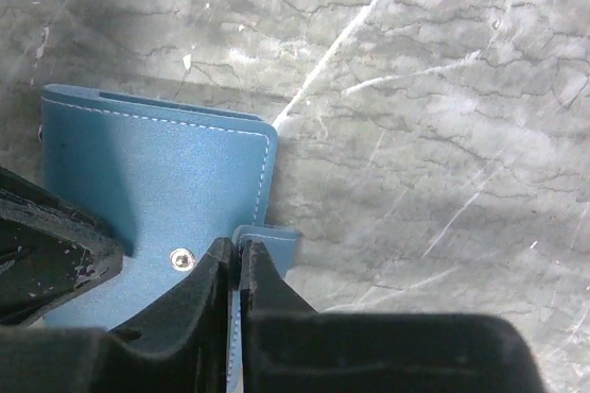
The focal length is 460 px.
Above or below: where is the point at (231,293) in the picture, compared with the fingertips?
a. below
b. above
a
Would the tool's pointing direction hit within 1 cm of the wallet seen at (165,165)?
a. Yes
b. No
b
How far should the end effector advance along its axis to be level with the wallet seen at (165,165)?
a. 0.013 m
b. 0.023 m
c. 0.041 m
b
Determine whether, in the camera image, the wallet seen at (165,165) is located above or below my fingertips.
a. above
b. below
a
